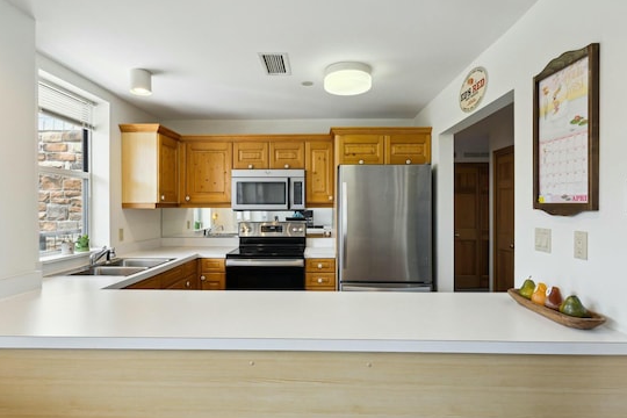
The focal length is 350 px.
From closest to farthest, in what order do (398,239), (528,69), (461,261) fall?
(528,69) < (398,239) < (461,261)

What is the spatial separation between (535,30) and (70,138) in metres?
3.28

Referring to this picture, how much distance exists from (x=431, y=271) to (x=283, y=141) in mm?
2001

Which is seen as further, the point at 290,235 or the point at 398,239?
the point at 290,235

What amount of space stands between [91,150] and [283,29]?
216 cm

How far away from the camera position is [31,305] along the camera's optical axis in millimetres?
1556

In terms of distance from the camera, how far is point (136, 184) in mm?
3355

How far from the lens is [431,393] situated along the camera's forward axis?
3.82ft

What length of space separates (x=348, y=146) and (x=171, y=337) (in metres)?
2.68

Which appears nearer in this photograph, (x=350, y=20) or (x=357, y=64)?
(x=350, y=20)

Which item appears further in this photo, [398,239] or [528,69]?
[398,239]

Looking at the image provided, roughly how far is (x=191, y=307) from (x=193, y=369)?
355 mm

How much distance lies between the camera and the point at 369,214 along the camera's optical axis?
3176 millimetres

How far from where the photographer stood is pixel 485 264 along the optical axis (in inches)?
204

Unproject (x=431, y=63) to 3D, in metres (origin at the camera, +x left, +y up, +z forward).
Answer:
(-0.82, 1.01, 2.45)

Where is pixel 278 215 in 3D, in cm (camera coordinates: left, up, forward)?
(41, -7, 406)

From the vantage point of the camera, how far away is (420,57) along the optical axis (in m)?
2.36

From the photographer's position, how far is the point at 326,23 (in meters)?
1.92

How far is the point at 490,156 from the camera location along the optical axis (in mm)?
4637

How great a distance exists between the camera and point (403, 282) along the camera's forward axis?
10.3 feet

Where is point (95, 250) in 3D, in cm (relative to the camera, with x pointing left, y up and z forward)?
(183, -35, 297)

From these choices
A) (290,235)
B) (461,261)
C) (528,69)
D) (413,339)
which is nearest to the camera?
(413,339)

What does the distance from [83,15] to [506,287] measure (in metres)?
4.72
